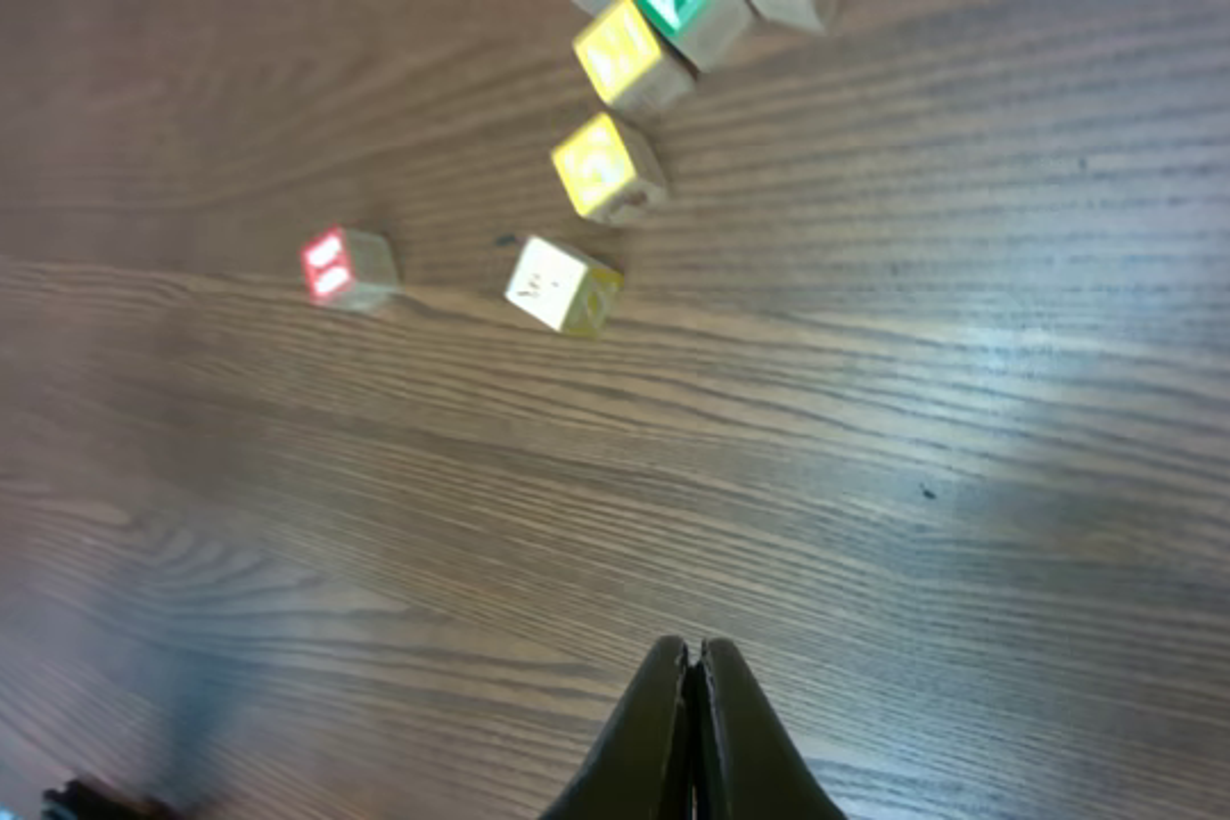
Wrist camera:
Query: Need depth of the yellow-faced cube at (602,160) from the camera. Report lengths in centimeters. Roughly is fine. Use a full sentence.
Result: The estimated depth of the yellow-faced cube at (602,160) from the camera is 29 centimeters.
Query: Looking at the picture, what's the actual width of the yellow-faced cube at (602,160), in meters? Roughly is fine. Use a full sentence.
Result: The yellow-faced cube at (602,160) measures 0.04 meters across.
